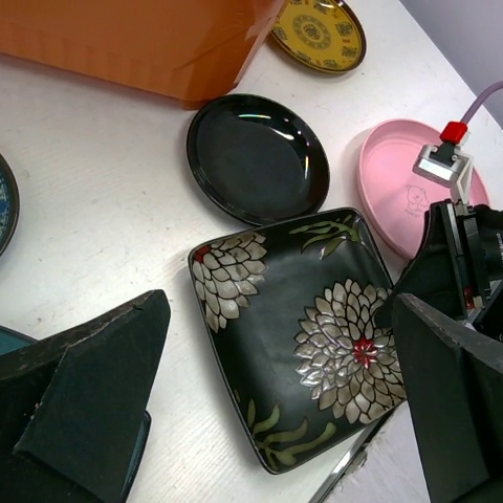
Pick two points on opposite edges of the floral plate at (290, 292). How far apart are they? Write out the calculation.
Actual span ≈ 19.3 cm
Opposite edges: (272, 225), (343, 438)
Span in pixels = √((343 - 272)² + (438 - 225)²) = 225 px
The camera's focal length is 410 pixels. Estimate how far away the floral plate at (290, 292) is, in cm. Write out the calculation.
Depth = focal length × actual span / span in pixels = 410 × 19.3 / 225 = 35.2 cm
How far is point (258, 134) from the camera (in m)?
0.426
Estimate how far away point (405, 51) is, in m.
0.607
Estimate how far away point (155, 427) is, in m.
0.302
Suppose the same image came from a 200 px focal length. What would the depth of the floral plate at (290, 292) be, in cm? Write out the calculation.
Depth = focal length × actual span / span in pixels = 200 × 19.3 / 225 = 17.2 cm
